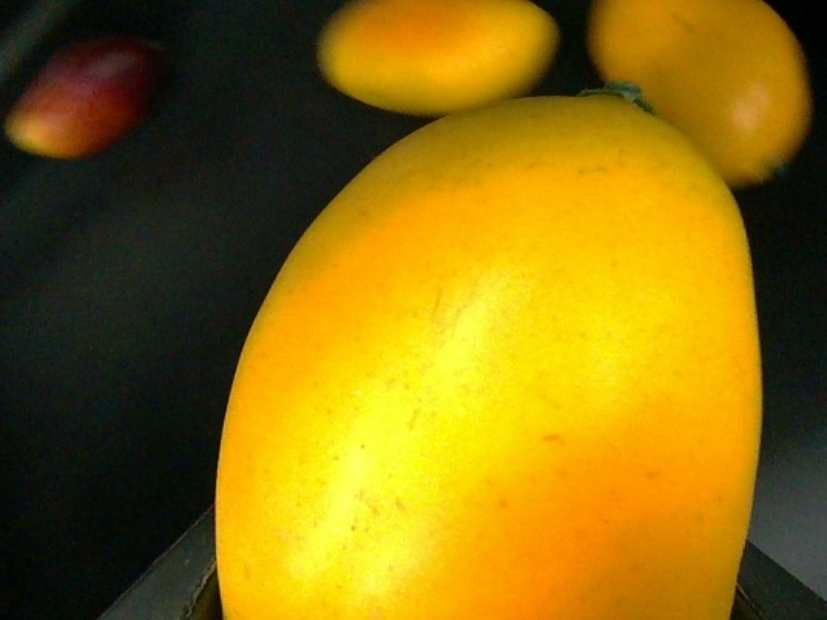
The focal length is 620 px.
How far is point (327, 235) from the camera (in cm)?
7.1
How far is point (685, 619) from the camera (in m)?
0.061
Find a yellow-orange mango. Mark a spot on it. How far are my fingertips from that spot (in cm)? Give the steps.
Where the fingertips would meet: pixel (450, 490), depth ≈ 10.0 cm
Yellow-orange mango: pixel (494, 421), depth ≈ 5.8 cm
Forward = object depth - fingertip depth = 5.8 - 10.0 = -4.2 cm
Right of the fingertips ≈ 0.1 cm
Down from the fingertips ≈ -1.6 cm
Distance = sqrt(forward^2 + right^2 + down^2) = sqrt((-4.2)^2 + 0.1^2 + (-1.6)^2) = 4.5 cm
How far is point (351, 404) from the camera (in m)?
0.061
